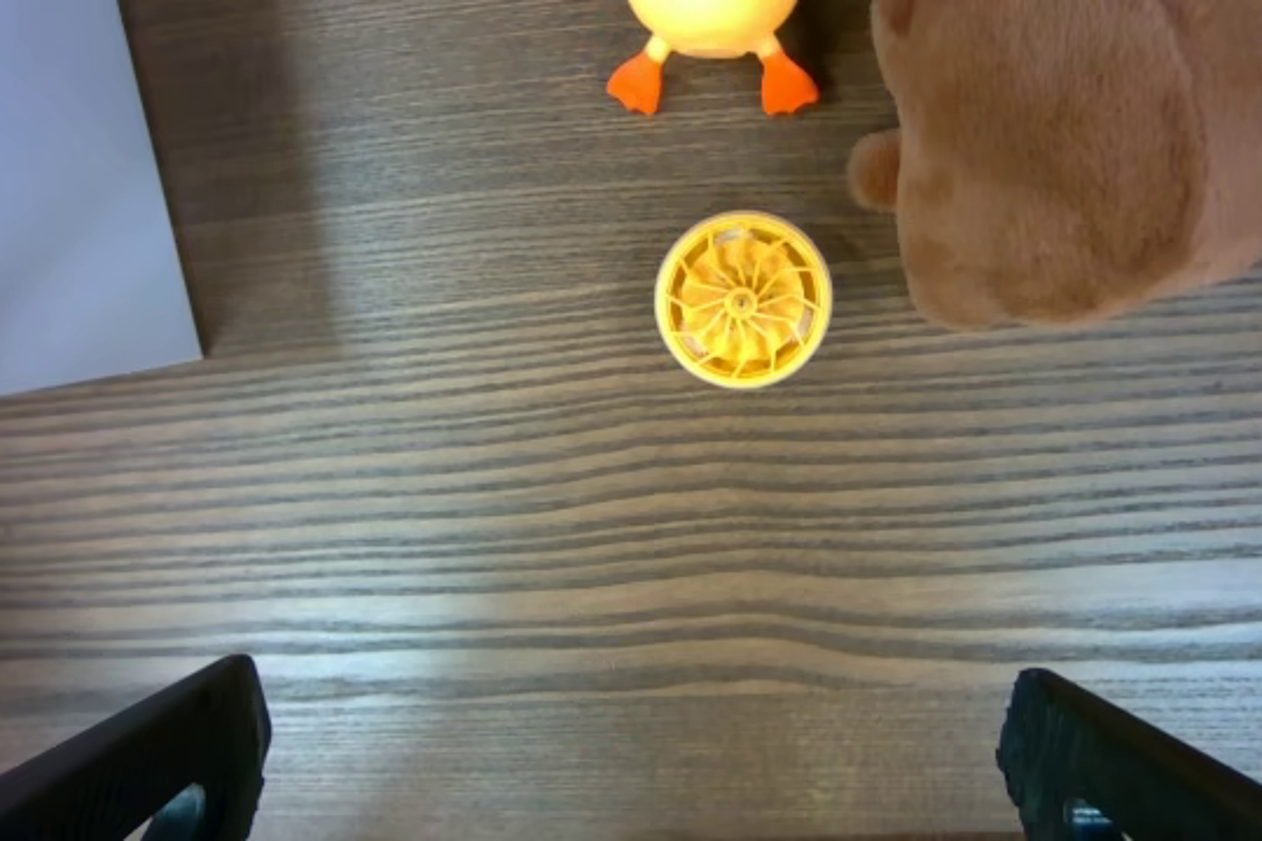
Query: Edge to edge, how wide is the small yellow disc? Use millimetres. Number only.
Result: 50
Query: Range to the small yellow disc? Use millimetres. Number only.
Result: 219
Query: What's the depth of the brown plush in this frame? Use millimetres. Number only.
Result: 155
